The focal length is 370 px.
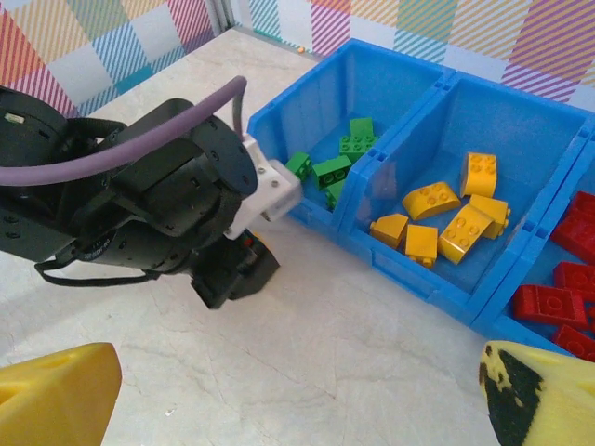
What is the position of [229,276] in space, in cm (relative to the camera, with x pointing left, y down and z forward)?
(5.3, 4.4, 30.5)

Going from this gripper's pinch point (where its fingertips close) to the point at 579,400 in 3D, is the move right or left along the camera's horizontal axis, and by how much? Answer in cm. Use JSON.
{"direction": "right", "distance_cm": 4.8}

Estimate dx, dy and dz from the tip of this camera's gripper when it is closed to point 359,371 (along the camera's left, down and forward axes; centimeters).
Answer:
(-6.3, 10.8, 26.3)

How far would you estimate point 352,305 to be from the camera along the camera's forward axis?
39.5cm

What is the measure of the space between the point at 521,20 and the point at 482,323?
377 mm

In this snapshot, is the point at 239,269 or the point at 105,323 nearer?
the point at 239,269

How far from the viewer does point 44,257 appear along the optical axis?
0.20 meters

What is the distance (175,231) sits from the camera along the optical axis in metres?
0.22

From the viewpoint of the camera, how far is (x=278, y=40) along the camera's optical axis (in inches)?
29.94

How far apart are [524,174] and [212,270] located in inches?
15.28

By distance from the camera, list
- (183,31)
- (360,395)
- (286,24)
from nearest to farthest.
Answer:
(360,395) < (286,24) < (183,31)

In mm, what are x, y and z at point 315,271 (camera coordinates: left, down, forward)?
(-26, 55, 423)

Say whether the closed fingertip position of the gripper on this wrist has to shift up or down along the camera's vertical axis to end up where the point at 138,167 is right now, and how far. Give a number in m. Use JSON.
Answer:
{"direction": "up", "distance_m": 0.065}

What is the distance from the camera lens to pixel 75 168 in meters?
0.16

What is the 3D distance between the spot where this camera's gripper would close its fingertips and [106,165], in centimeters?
12.5

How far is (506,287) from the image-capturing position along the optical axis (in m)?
0.30

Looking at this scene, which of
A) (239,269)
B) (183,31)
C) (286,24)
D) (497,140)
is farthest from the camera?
(183,31)

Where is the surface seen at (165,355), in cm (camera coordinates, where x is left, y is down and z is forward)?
(13.6, 13.9, 38.6)

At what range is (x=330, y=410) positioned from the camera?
0.34 m

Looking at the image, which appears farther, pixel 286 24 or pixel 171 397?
pixel 286 24

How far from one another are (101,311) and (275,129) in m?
0.30

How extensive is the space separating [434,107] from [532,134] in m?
0.12

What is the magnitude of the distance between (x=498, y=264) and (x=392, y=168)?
0.467 feet

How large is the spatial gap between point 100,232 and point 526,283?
40.1cm

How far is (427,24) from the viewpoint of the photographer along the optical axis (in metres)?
0.53

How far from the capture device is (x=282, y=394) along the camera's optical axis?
35.1cm
